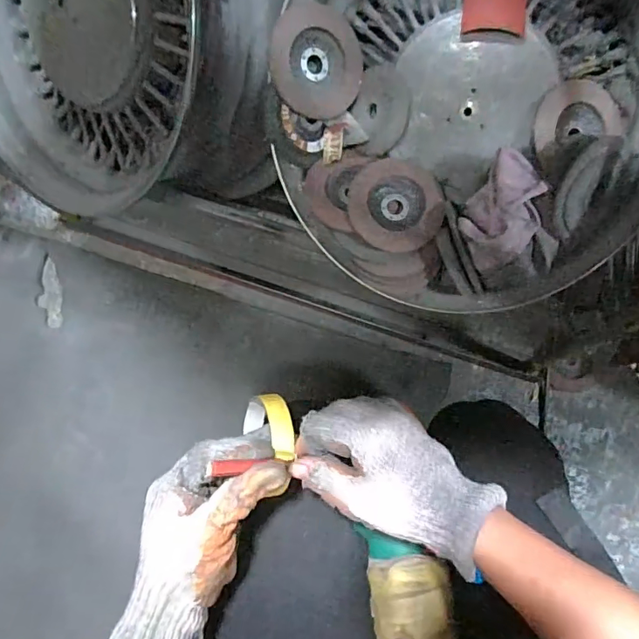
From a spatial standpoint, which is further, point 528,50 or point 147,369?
point 147,369

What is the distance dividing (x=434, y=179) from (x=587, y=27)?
0.644 ft

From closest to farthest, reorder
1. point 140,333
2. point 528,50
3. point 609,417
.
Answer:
point 528,50 < point 609,417 < point 140,333

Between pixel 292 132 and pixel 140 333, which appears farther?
pixel 140 333

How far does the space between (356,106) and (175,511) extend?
1.349 ft

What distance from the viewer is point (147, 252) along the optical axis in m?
0.819

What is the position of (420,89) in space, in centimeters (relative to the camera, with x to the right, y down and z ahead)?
(10.0, -22.1, 47.9)

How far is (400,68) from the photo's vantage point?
19.03 inches

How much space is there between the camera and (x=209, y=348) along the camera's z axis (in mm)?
751

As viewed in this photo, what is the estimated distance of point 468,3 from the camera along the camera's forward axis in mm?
455

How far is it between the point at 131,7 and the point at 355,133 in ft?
0.753

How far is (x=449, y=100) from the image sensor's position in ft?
1.553

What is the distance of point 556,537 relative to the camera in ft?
1.304

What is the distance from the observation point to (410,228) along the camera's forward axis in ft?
1.582

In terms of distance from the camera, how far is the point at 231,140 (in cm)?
55.3

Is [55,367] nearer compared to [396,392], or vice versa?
[396,392]

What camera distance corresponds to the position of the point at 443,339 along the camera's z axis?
0.730 m

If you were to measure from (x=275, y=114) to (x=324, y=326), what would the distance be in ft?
1.130

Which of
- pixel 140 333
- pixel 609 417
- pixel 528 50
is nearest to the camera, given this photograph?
pixel 528 50

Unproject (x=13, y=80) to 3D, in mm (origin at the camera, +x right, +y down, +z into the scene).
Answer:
(-349, -273, 608)

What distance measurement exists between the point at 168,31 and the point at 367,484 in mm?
450

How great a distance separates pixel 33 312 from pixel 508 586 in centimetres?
79.0

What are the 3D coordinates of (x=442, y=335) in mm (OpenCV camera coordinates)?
(190, 26, 732)
